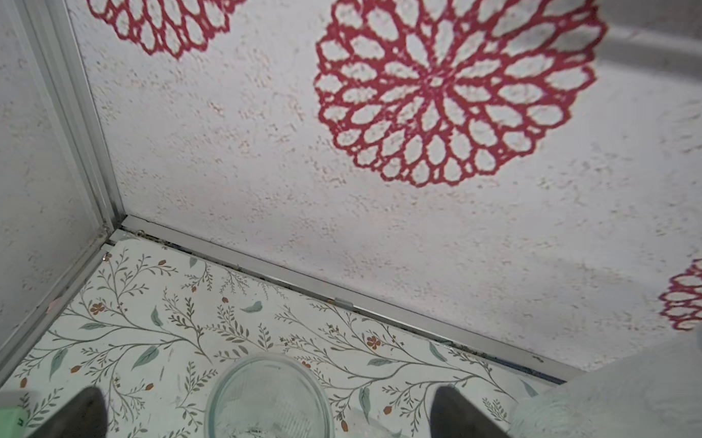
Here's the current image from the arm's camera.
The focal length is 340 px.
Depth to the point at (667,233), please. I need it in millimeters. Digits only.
363
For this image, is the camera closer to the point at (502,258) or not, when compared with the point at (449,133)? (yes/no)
No.
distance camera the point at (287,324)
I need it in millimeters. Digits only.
412
